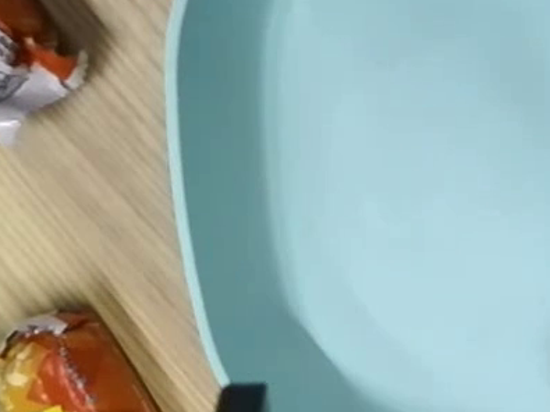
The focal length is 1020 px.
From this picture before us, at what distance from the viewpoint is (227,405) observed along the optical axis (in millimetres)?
146

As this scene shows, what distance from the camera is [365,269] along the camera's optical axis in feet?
0.965

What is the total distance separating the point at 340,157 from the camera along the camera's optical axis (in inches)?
11.25

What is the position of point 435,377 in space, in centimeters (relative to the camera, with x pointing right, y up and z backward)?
(4.8, -5.1, -29.7)

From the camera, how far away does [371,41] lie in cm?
27.1

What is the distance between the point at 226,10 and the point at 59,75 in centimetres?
5.8

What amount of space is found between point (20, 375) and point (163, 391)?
0.153 feet

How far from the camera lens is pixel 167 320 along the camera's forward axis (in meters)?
0.330

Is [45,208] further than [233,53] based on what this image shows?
Yes

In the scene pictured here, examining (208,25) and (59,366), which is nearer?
(208,25)

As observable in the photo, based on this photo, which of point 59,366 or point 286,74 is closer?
point 286,74

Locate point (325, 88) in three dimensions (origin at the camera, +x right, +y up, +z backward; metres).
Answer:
(0.014, 0.032, -0.280)

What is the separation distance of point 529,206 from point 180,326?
122 millimetres

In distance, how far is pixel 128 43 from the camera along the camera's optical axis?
0.299 meters

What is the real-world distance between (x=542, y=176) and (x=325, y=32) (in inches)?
2.71

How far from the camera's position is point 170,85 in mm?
262

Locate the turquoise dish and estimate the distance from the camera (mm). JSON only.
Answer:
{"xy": [457, 120], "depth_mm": 269}

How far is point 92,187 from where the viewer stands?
1.056ft
